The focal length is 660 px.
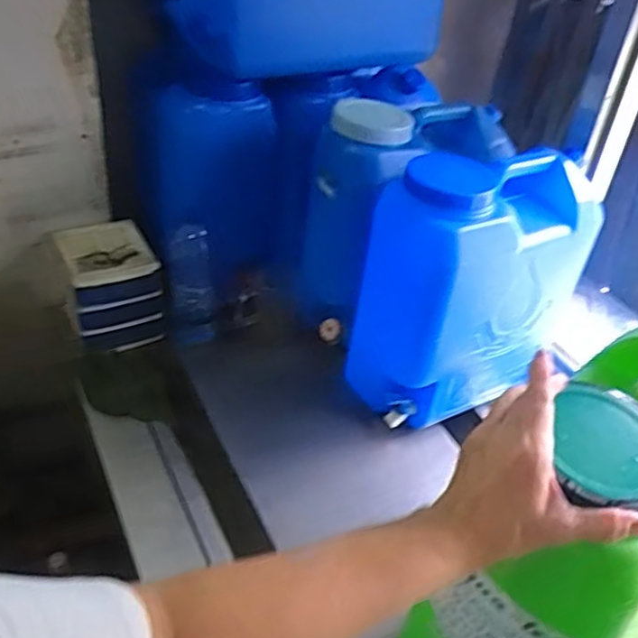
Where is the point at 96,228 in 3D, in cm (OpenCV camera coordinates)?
(-39.4, -16.0, 118.1)

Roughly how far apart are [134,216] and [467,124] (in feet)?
1.99

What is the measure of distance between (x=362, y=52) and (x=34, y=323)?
2.443 feet

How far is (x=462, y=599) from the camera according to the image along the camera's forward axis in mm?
578

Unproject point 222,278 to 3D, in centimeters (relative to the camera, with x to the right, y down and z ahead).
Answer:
(-16.7, -7.1, 114.9)

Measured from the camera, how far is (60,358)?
1.14 m

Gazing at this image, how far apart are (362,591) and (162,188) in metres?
0.90

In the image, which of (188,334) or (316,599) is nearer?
(316,599)

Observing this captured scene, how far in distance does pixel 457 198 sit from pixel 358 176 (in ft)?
0.76

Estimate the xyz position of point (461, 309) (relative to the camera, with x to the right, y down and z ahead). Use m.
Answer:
(0.195, -0.013, 0.901)

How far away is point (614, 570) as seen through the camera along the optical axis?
1.515 ft

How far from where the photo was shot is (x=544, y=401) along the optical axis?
470mm

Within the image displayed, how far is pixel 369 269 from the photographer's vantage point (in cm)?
102.4

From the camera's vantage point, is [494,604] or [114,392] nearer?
[494,604]

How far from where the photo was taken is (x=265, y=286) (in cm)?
115.0

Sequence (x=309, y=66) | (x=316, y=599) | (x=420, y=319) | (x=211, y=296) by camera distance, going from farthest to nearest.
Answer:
(x=211, y=296), (x=309, y=66), (x=420, y=319), (x=316, y=599)

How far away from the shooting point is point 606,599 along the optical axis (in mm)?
475

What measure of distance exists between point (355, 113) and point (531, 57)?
2.809 ft

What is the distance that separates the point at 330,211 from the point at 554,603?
2.345ft

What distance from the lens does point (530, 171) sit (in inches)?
37.30

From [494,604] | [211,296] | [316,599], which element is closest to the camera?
[316,599]

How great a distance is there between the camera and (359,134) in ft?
3.26

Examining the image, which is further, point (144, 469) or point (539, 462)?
point (144, 469)
